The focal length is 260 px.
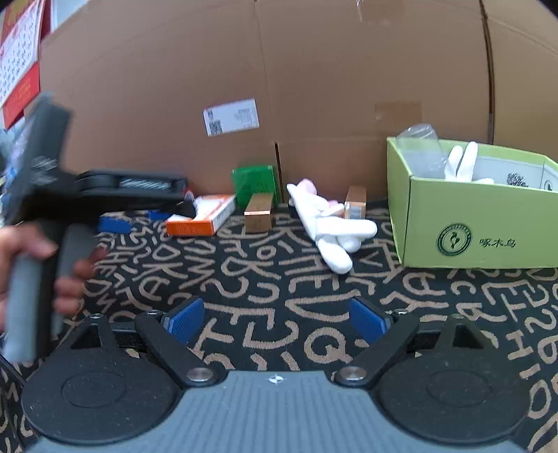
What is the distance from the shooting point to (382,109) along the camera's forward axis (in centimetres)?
30.2

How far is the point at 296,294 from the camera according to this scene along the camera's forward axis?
21.2 cm

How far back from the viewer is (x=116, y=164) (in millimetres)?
416

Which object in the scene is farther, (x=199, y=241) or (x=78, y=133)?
(x=78, y=133)

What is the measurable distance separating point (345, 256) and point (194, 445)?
209 mm

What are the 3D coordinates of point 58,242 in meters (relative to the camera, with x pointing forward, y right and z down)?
(0.141, -0.158, 0.004)

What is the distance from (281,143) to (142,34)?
30.3 cm

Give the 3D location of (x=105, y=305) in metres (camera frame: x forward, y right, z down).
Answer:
(0.217, -0.172, 0.070)

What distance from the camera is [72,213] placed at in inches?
5.89

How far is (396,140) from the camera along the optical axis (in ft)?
0.975

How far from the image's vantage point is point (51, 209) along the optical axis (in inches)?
5.17

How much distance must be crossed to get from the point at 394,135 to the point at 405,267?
0.198 m

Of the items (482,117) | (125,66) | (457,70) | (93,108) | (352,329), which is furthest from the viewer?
(93,108)

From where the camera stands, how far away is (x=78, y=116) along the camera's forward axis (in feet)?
1.230

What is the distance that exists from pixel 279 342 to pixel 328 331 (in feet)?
0.115

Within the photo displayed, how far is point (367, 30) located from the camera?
0.808 feet

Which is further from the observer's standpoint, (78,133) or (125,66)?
(78,133)

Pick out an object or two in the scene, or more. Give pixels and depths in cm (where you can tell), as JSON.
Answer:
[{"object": "lime-green box", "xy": [471, 223], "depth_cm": 17.7}, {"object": "brown carton", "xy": [259, 212], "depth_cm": 30.5}, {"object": "white glove", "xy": [331, 227], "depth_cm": 25.5}, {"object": "orange box", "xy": [202, 217]}, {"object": "green box", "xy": [255, 186], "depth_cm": 37.2}]
